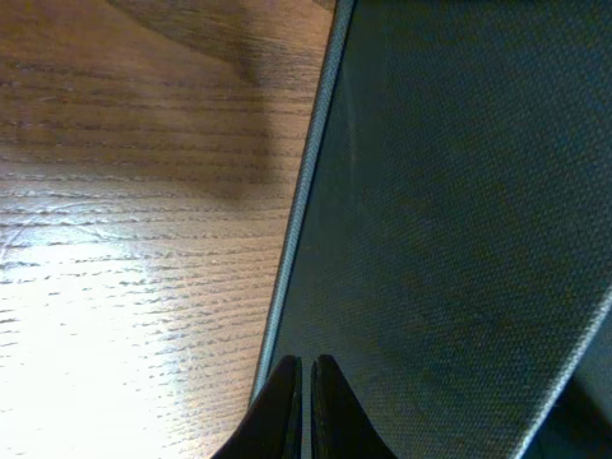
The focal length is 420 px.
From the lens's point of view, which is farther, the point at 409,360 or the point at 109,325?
the point at 109,325

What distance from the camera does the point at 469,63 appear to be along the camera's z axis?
7.5cm

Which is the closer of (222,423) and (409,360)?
(409,360)

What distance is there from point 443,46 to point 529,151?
0.028 meters

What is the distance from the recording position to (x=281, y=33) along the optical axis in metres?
0.101

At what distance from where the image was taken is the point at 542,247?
65 mm

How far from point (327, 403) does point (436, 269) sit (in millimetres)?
34

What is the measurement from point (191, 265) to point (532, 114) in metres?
0.091

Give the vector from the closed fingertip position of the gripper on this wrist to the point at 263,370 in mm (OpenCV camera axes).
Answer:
(-14, 16, 51)

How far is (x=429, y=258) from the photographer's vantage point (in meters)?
0.084

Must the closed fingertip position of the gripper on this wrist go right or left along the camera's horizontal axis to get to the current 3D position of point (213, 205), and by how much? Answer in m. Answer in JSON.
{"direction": "left", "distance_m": 0.024}

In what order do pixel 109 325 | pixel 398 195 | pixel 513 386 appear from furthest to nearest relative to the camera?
pixel 109 325
pixel 398 195
pixel 513 386

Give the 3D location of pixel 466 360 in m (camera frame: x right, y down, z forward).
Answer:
(0.030, 0.025, 0.078)

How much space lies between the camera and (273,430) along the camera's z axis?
0.201ft

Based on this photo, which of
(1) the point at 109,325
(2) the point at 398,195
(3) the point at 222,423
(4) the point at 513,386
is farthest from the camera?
(3) the point at 222,423

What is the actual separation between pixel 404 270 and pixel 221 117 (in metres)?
0.057

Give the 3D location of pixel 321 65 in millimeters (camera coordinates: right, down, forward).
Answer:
(4, -44, 110)

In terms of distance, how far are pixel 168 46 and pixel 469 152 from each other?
0.066 m

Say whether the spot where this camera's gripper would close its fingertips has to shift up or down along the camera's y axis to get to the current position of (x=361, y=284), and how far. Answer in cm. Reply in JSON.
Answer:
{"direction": "up", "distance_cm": 2.0}

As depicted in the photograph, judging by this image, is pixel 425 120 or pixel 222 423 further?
pixel 222 423

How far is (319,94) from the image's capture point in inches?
4.42

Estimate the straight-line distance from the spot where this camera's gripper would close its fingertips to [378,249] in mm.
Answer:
35

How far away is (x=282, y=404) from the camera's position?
6.9cm

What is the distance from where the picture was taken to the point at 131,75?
88 mm

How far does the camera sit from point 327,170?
4.49 inches

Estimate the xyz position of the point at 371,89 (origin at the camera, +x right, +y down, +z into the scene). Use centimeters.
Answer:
(1.5, -3.3, 9.7)
